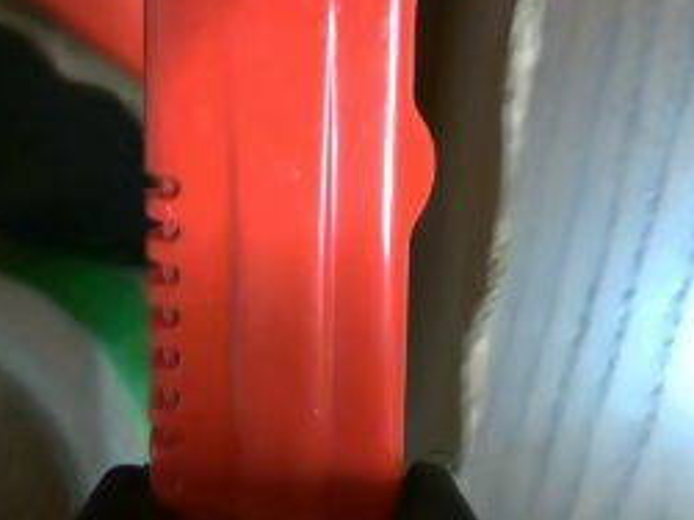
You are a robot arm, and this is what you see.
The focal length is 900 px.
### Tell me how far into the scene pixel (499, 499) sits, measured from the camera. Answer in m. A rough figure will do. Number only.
0.23

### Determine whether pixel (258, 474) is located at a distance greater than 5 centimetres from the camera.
Yes

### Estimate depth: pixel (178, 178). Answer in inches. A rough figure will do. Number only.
3

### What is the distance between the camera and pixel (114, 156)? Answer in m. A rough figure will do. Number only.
0.21

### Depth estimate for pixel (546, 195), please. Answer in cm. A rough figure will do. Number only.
22

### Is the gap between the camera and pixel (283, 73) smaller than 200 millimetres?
Yes

